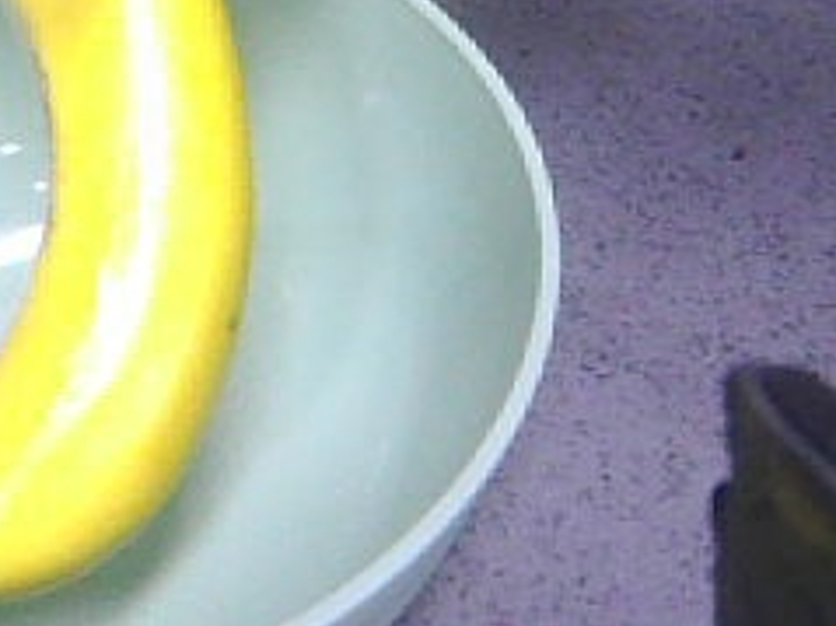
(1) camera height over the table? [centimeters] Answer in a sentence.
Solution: The lens's height over the table is 30.0 centimeters.
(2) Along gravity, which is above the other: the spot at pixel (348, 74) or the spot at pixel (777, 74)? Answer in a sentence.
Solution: The one that's higher is the spot at pixel (348, 74).
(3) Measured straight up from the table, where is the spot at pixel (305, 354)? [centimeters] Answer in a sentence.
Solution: Relative to the table, the height of the spot at pixel (305, 354) is 3.1 centimeters.
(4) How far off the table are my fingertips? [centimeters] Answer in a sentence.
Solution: The fingertips are 19.9 centimeters off the table.
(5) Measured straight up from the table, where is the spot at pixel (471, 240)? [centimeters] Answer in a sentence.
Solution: Relative to the table, the height of the spot at pixel (471, 240) is 7.8 centimeters.
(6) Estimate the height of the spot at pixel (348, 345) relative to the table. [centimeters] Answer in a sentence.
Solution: The spot at pixel (348, 345) is 3.9 centimeters above the table.
